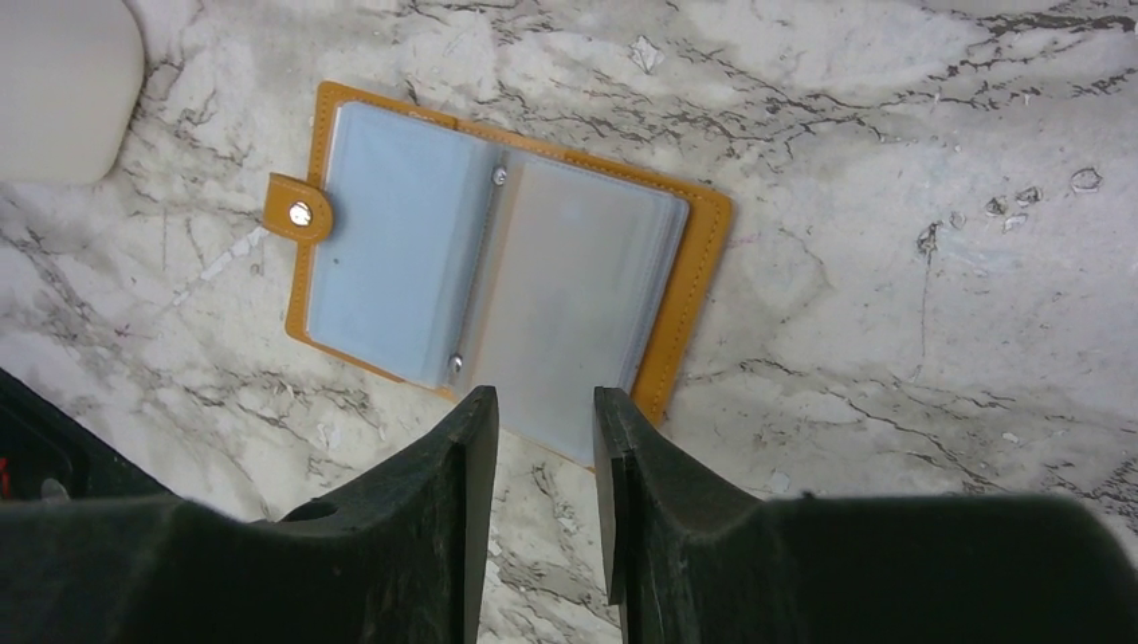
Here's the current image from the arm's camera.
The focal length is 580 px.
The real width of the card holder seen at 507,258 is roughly 10 centimetres.
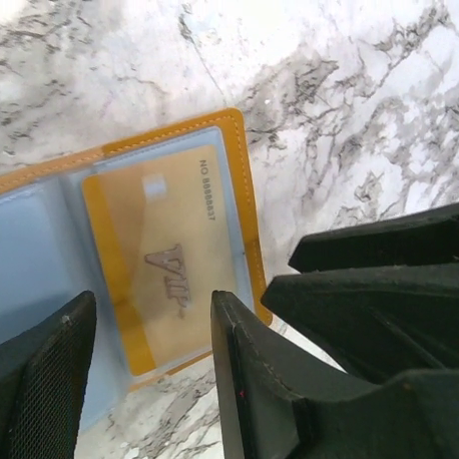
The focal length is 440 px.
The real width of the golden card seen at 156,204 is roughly 5 centimetres.
